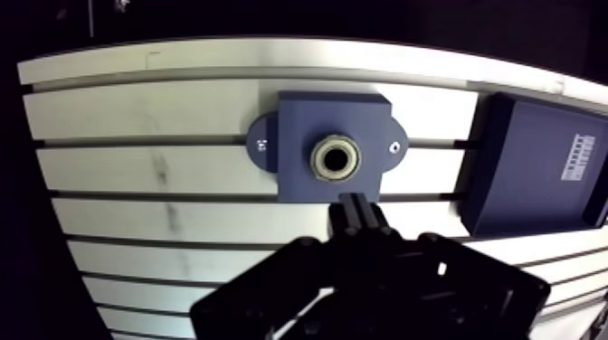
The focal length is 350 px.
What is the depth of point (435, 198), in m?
0.287
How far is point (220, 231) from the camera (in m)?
0.289
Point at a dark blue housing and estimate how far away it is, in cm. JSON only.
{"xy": [298, 145], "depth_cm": 22.8}
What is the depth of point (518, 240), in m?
0.316
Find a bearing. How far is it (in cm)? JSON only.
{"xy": [334, 160], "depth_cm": 23.0}
